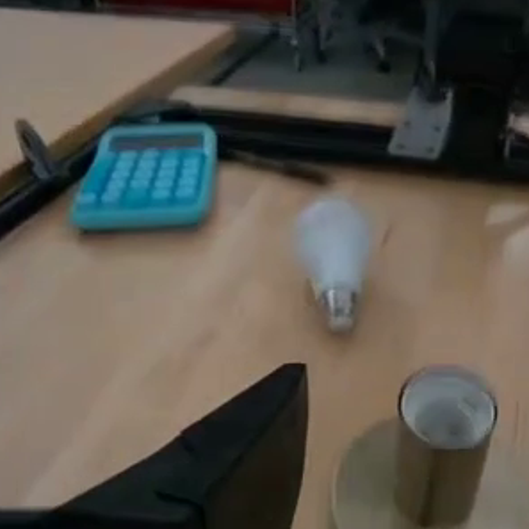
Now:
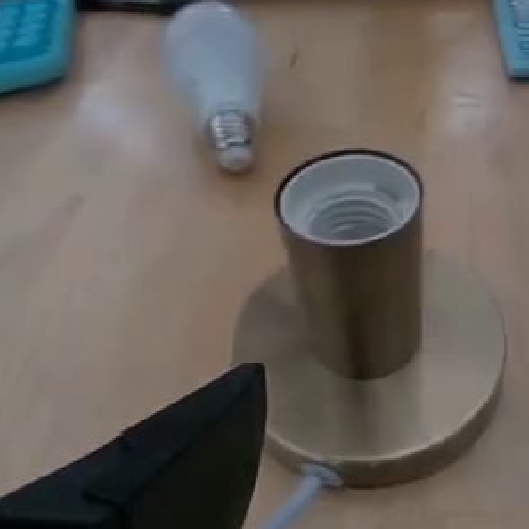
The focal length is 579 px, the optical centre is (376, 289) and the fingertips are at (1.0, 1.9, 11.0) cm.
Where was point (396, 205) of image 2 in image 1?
[475, 415]
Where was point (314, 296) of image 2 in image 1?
[407, 464]
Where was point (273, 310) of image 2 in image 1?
[370, 462]
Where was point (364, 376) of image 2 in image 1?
[427, 525]
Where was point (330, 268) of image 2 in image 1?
[426, 454]
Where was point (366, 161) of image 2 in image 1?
[461, 384]
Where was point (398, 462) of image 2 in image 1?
out of view
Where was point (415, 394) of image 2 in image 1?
out of view
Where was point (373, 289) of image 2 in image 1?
[449, 465]
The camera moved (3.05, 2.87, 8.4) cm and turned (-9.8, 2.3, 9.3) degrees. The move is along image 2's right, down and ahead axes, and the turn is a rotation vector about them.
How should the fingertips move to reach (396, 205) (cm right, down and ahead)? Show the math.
Same point in image 1: (475, 415)
Lens distortion: small
Corrected for the turn = (475, 415) rotated by (9.8, -2.3, -9.3) degrees = (460, 299)
Shift in y = 299 - 205 = 94 px
Pixels from centre = 299 - 289 = 10 px
Depth = (focal length * move down - pixels from centre * move ahead) / shift = (579 * 2.87 - 10 * 8.4) / 94 = (1661.73 - 84) / 94 = 1577.73 / 94 = 16.8 cm
Right of the camera = (x - centre x) * depth / focal length = (396 - 376) * 16.8 / 579 = 0.6 cm
Down from the camera = (y - centre y) * depth / focal length = (205 - 289) * 16.8 / 579 = -2.4 cm
Offset = (right, down, depth) - fingertips = (0.6, -2.4, 16.8) - (1.0, 1.9, 11.0) = (-0.4, -4.3, 5.8) cm
Would closing now pinch that exact spot? no
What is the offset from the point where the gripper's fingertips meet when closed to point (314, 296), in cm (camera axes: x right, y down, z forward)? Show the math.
Same point in image 1: (407, 464)
Lens distortion: small
Corrected for the turn = (407, 464) rotated by (9.8, -2.3, -9.3) degrees = (402, 355)
Shift in x = 402 - 314 = 88 px
Pixels from centre = 402 - 376 = 26 px
Depth = (focal length * move right - pixels from centre * move ahead) / shift = (579 * 3.05 - 26 * 8.4) / 88 = (1765.95 - 218.4) / 88 = 1547.55 / 88 = 17.6 cm
Right of the camera = (x - centre x) * depth / focal length = (314 - 376) * 17.6 / 579 = -1.9 cm
Down from the camera = (y - centre y) * depth / focal length = (296 - 289) * 17.6 / 579 = 0.2 cm
Offset = (right, down, depth) - fingertips = (-1.9, 0.2, 17.6) - (1.0, 1.9, 11.0) = (-2.9, -1.7, 6.6) cm
Would closing now pinch that exact spot? no
